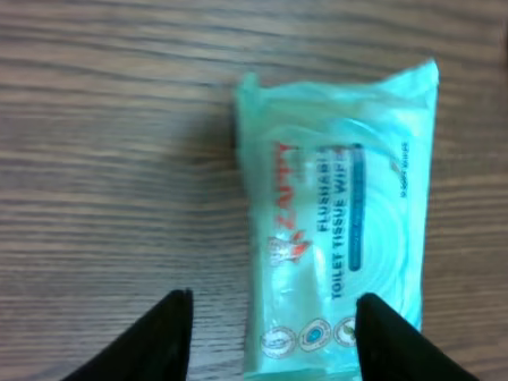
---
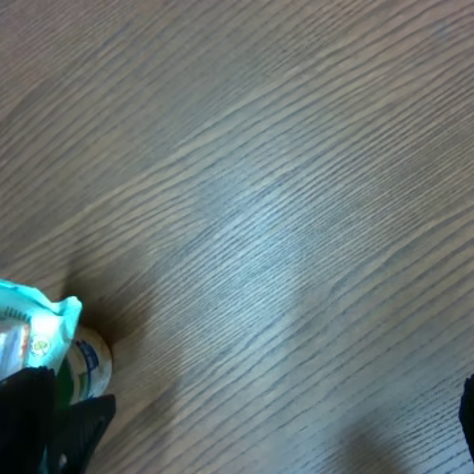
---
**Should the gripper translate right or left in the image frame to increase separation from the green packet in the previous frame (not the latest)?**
left

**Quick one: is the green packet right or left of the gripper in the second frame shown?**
left

